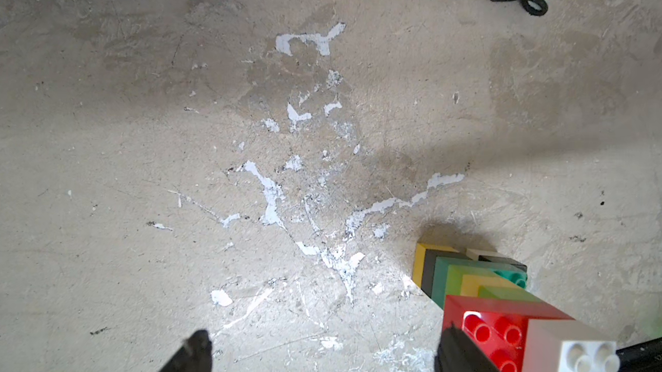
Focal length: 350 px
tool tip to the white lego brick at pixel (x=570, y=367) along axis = 1.3 in
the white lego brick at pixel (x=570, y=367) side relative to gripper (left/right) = right
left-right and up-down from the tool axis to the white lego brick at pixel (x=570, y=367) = 4.1 in to the right, 2.2 in down
